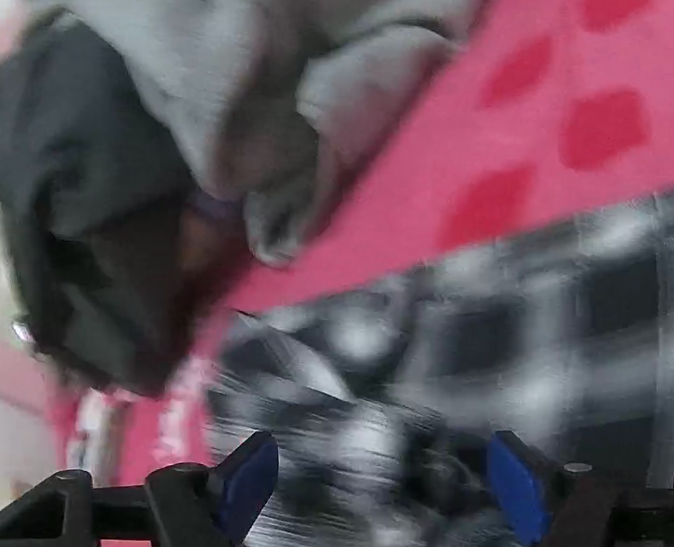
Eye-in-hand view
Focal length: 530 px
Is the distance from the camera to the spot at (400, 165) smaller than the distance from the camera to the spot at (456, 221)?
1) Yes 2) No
2)
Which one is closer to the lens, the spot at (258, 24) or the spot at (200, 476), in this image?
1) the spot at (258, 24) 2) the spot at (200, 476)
2)
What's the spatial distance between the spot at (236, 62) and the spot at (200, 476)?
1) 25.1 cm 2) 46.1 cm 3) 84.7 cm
1)
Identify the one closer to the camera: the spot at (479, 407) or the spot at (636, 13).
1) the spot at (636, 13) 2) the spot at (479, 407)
2)
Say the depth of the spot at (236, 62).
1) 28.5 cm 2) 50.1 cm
1)
